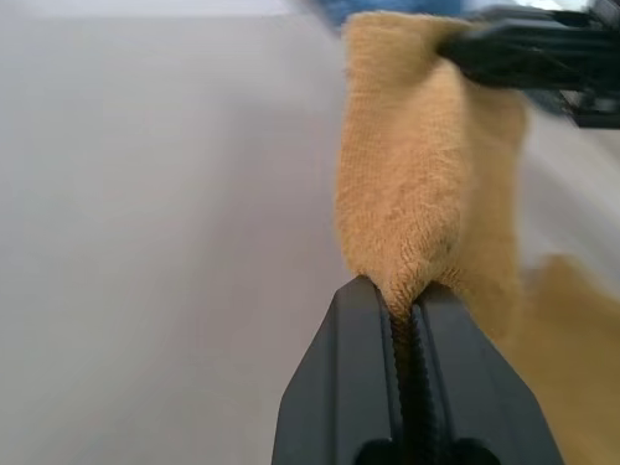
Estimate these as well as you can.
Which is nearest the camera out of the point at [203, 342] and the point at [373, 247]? the point at [373, 247]
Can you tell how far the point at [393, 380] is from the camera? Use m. 0.065 metres
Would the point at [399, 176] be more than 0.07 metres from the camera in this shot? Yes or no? yes
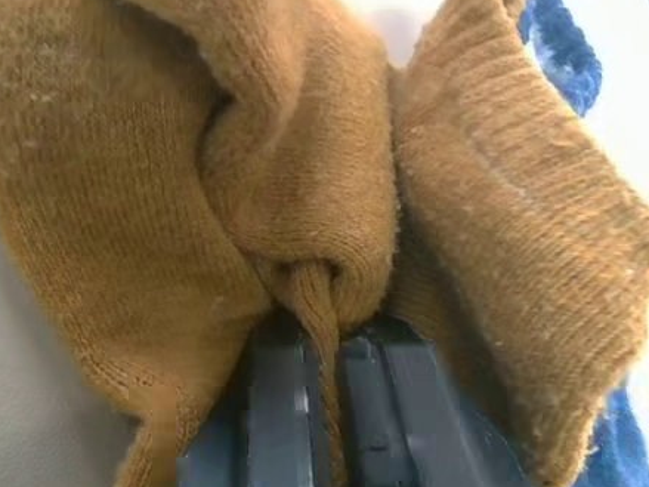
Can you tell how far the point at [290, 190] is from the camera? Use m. 0.087 metres
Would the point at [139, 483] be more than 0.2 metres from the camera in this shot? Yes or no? no
